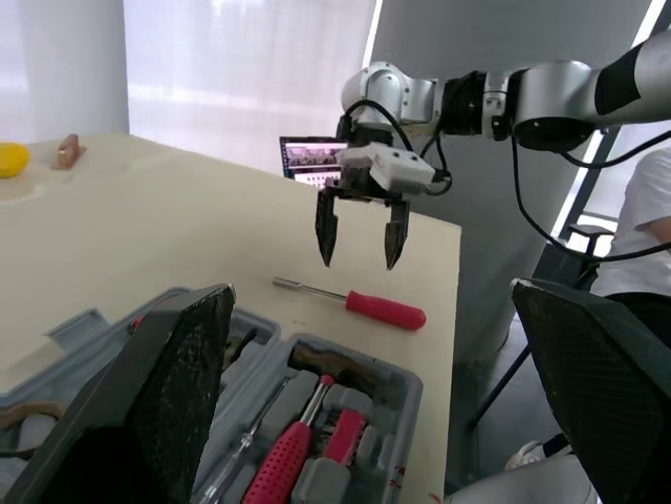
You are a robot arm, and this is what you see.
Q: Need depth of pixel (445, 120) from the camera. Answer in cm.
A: Pixel (445, 120) sits about 40.6 centimeters away.
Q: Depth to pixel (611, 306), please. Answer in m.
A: The camera is 0.074 meters from pixel (611, 306).
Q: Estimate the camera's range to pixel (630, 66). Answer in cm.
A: I'd estimate 30.6 centimeters.
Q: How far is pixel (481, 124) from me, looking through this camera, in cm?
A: I'd estimate 39.3 centimeters.
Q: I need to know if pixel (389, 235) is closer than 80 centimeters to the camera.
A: Yes.
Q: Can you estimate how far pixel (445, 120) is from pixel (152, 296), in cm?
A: Roughly 33.3 centimeters in a straight line.
